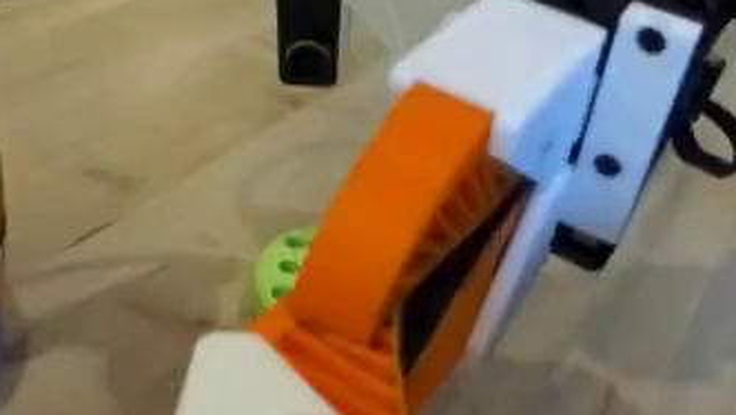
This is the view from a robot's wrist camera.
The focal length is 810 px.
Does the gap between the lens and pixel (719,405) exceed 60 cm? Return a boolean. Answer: false
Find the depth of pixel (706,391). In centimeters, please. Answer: about 40 cm
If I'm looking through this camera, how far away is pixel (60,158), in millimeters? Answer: about 467 mm
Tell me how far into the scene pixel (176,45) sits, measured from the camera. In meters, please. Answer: about 0.60 m
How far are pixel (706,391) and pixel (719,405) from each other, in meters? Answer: about 0.01 m
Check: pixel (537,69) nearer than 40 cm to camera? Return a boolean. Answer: true
